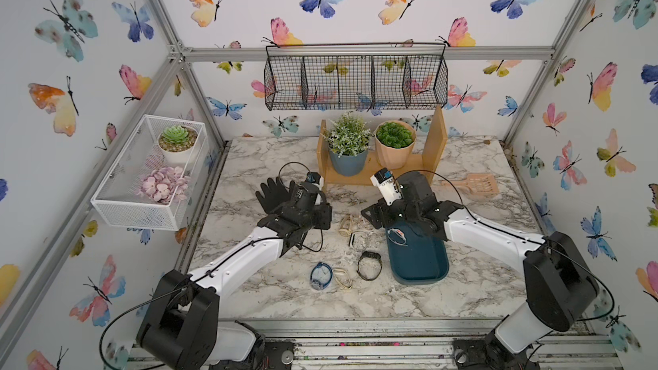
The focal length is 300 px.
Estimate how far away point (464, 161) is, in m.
1.166
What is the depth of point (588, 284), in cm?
47.4
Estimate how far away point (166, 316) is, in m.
0.452
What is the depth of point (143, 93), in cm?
81.8
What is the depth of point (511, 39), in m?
0.935
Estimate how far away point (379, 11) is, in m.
0.889
